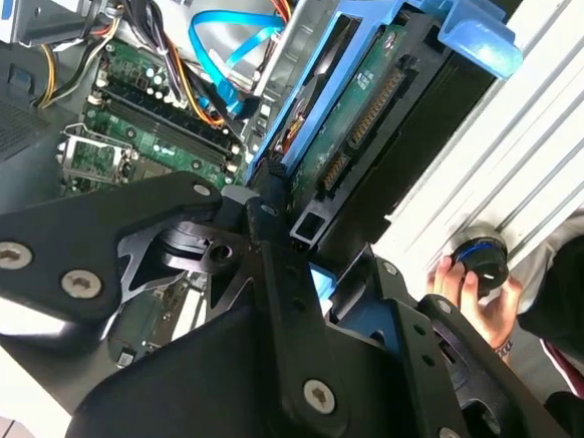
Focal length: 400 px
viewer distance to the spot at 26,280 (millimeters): 62
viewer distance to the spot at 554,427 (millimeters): 87
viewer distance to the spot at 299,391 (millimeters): 62
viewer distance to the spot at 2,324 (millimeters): 60
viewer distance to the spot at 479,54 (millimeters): 98
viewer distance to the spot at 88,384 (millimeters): 61
